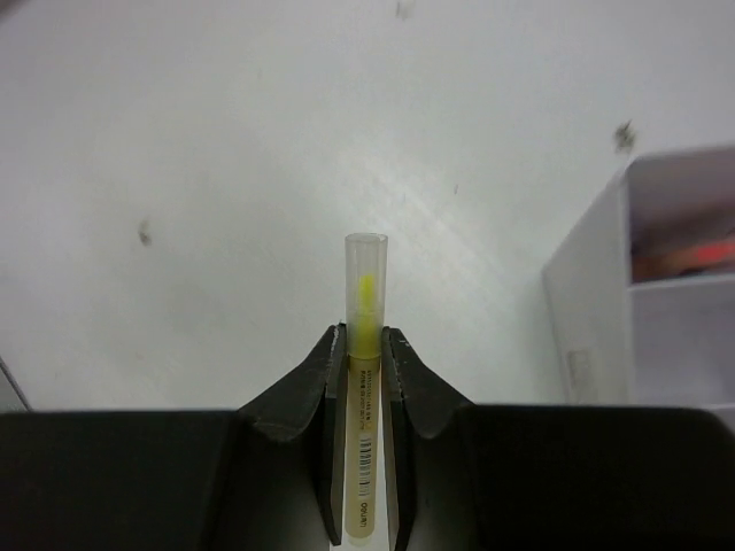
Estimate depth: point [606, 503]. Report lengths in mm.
~29 millimeters
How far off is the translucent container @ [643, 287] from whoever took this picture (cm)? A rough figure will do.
~18 centimeters
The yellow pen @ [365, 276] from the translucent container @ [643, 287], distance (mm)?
~121 millimeters
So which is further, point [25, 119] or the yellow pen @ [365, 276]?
point [25, 119]
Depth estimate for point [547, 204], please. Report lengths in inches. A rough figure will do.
~12 inches
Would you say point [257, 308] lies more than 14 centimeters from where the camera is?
yes
